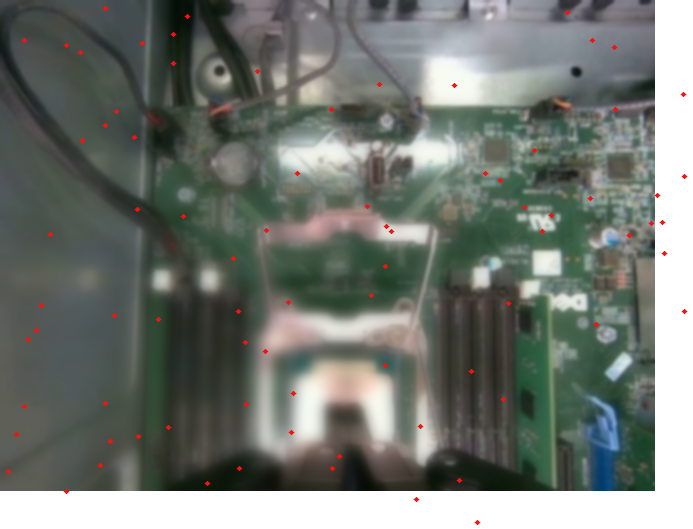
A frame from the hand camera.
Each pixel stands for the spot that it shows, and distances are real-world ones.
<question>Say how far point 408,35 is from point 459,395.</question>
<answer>about 18.1 cm</answer>
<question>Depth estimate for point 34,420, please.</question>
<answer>about 11.9 cm</answer>
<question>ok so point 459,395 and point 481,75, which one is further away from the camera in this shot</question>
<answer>point 481,75</answer>
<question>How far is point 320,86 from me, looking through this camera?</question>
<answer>about 20.8 cm</answer>
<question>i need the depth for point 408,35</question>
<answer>about 21.1 cm</answer>
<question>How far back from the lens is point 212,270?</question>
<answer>about 17.1 cm</answer>
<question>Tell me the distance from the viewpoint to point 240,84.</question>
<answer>about 20.6 cm</answer>
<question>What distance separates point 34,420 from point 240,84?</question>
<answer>about 16.7 cm</answer>
